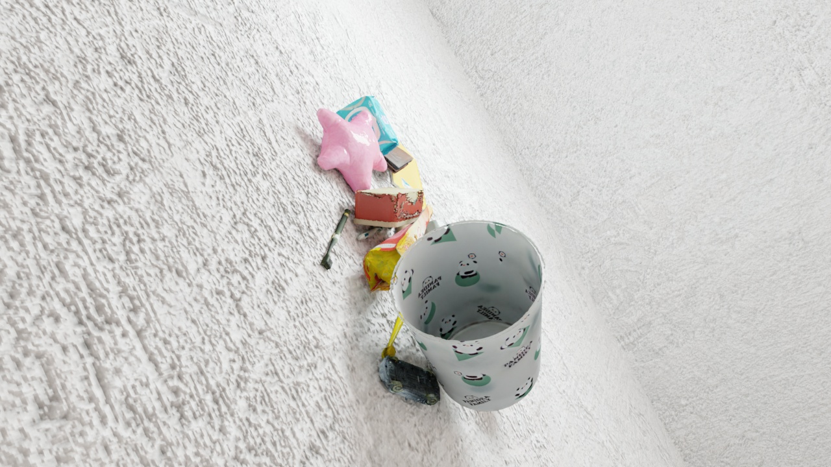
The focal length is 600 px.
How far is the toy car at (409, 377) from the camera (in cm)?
91.3
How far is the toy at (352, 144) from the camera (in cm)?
111.9
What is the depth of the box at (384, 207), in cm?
111.6
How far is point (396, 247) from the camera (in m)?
1.014
